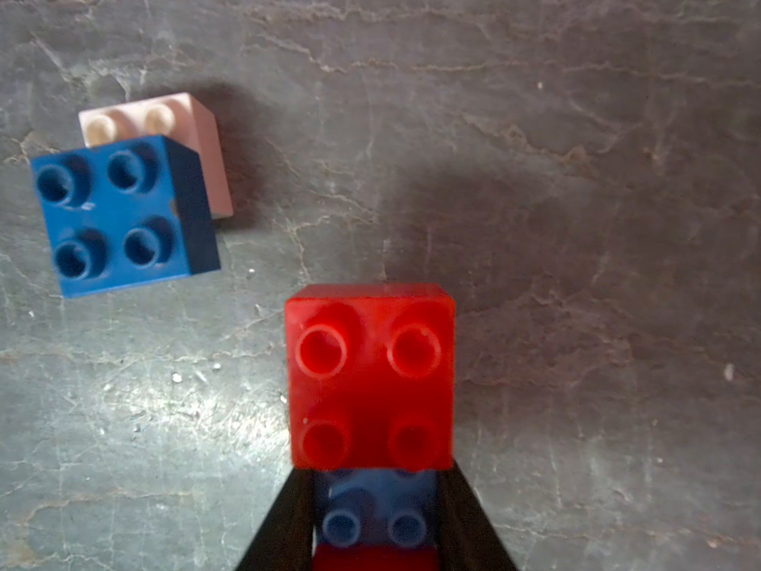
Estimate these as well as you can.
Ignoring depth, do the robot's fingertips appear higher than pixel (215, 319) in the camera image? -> No.
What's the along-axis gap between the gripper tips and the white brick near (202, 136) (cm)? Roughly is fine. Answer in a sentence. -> The forward offset of the white brick near (202, 136) from the gripper's fingertips along the gripper's pointing direction is 5 cm.
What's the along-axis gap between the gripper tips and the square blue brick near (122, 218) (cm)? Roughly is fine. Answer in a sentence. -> The forward offset of the square blue brick near (122, 218) from the gripper's fingertips along the gripper's pointing direction is 2 cm.
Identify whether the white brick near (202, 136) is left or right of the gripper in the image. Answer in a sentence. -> Compared with the jaws, the white brick near (202, 136) is off to the left.
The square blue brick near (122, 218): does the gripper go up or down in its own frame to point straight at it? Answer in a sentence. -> In the gripper frame, pointing straight at the square blue brick near (122, 218) requires the gripper to move up.
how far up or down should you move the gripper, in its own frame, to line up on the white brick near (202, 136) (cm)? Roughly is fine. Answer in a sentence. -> The up/down offset of the white brick near (202, 136) from the tool axis, in gripper coordinates, is 8 cm up.
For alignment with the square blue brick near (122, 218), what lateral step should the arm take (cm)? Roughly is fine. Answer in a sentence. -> Seen from the wrist camera, the square blue brick near (122, 218) is offset from the fingertips by 6 cm left.
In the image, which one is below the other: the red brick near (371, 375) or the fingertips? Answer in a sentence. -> In the image, the fingertips are below the red brick near (371, 375).
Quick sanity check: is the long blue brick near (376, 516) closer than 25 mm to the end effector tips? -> Yes
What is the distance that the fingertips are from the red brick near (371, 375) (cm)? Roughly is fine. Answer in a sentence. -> Right now, the red brick near (371, 375) is 4 cm from the gripper tips.
